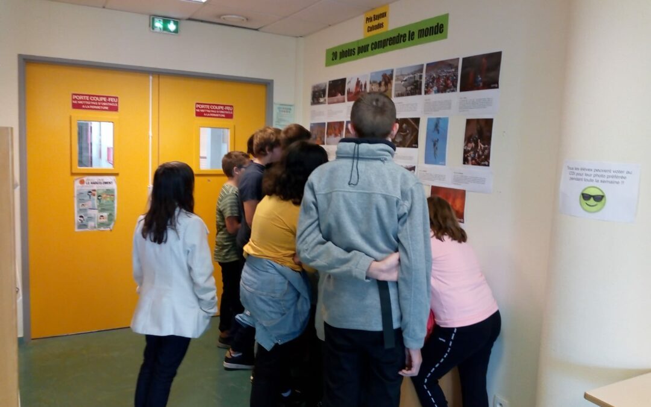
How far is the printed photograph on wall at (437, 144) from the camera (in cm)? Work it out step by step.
Endpoints: (438, 117), (434, 164)
Real span ≈ 26.6 cm
Span in the image = √((438 - 434)² + (164 - 117)²) = 47 px
Focal length ≈ 510 px
Depth = focal length × real span / span in the image = 510 × 26.6 / 47 = 288.6 cm
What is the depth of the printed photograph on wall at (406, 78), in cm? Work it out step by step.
Endpoints: (408, 66), (408, 96)
Real span ≈ 18.2 cm
Span in the image = 96 - 66 = 30 px
Depth = focal length × real span / span in the image = 510 × 18.2 / 30 = 309.4 cm
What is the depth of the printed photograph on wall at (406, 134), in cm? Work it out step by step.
Endpoints: (406, 117), (406, 147)
Real span ≈ 18.0 cm
Span in the image = 147 - 117 = 30 px
Depth = focal length × real span / span in the image = 510 × 18.0 / 30 = 306.0 cm
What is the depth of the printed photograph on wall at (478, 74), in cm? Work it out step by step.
Endpoints: (460, 72), (500, 72)
Real span ≈ 19.6 cm
Span in the image = 500 - 460 = 40 px
Depth = focal length × real span / span in the image = 510 × 19.6 / 40 = 249.9 cm
